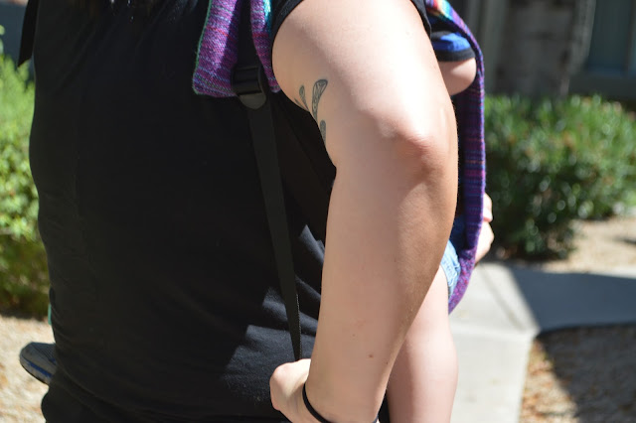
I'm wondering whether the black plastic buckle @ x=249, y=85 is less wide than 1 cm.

Nope

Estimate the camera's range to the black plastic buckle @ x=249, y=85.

106.2 cm

